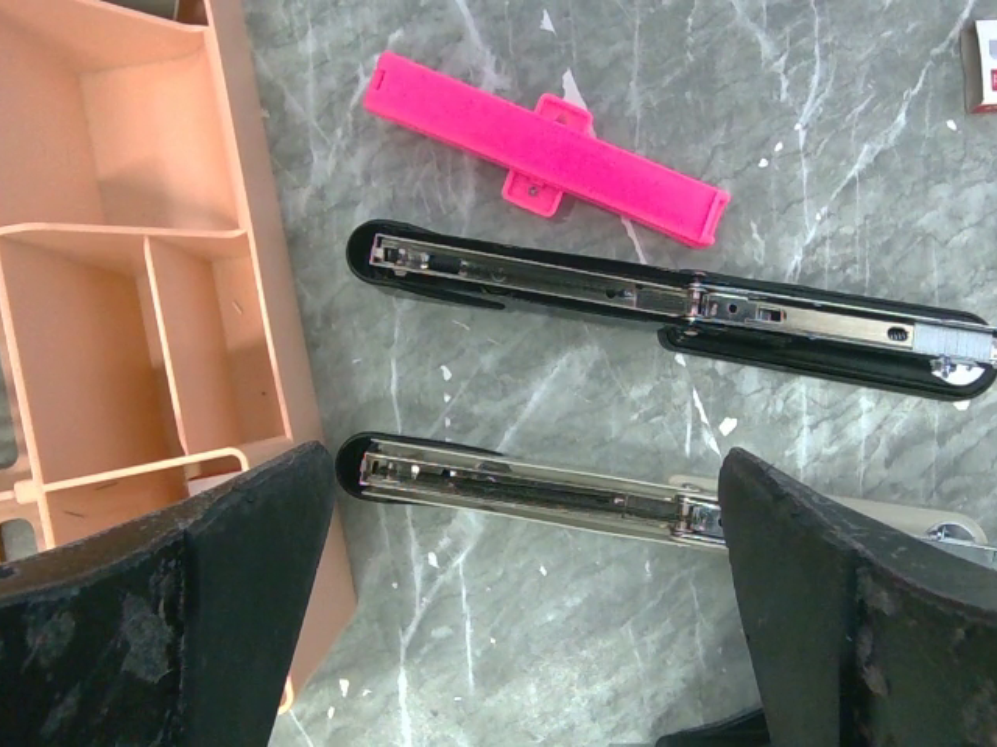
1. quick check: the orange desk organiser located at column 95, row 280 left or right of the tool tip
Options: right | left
left
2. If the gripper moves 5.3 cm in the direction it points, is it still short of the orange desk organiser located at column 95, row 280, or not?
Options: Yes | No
Yes
